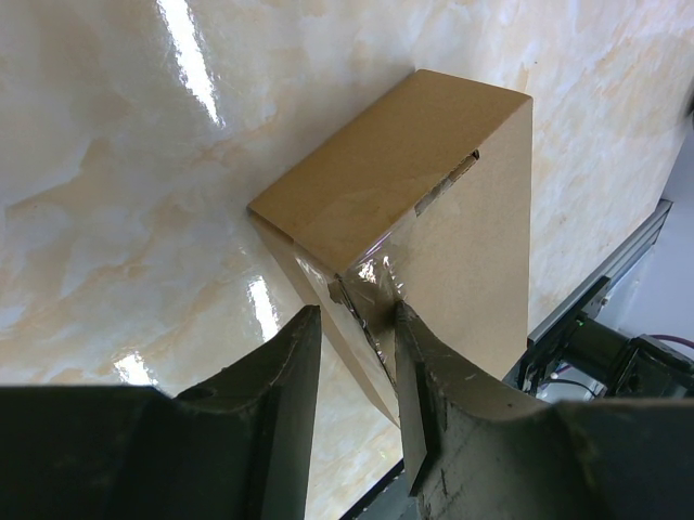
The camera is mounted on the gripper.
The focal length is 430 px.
The box near (x=408, y=208) lies roughly 46 millimeters from the fingertips.
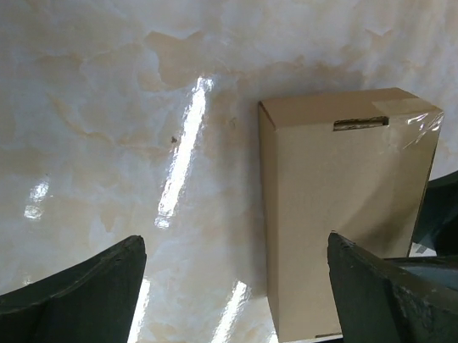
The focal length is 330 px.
The box near (x=348, y=157) lies roughly 84 millimeters from the fingertips.
